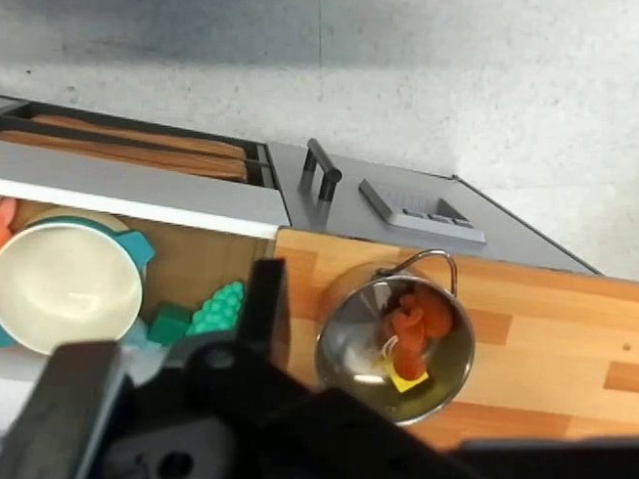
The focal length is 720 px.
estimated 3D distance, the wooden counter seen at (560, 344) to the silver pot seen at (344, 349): 7.9 inches
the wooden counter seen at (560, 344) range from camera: 25.9 inches
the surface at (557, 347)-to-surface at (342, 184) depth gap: 9.5 inches
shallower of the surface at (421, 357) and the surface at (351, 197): the surface at (421, 357)
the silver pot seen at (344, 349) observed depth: 25.1 inches
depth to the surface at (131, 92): 44.0 inches
